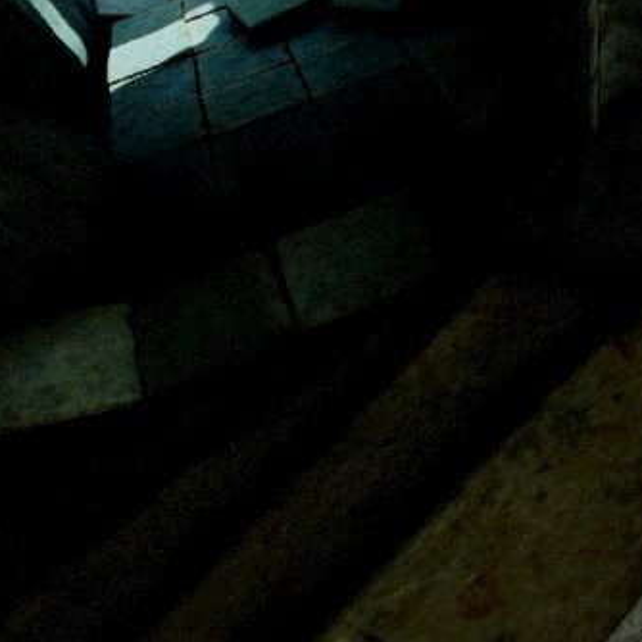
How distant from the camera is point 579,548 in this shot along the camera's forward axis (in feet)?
4.01

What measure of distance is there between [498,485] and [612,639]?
1.33 feet

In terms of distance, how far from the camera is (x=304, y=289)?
3.18 m

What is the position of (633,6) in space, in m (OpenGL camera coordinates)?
(0.80, 0.79, -1.51)

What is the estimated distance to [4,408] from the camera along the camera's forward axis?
3029 mm

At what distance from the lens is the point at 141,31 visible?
6794 millimetres

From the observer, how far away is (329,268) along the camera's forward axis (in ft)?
10.6

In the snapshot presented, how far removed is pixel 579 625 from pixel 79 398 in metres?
2.52

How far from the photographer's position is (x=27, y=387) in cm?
313

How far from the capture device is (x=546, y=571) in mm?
1219

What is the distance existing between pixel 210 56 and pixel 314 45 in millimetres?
1019

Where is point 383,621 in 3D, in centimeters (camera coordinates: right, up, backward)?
(14, -65, -128)

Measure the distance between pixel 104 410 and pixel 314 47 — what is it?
146 inches

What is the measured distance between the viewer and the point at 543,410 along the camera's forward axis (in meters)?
1.47

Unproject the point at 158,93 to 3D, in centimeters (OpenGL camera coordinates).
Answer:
(-130, 189, -566)

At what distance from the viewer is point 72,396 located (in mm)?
3073
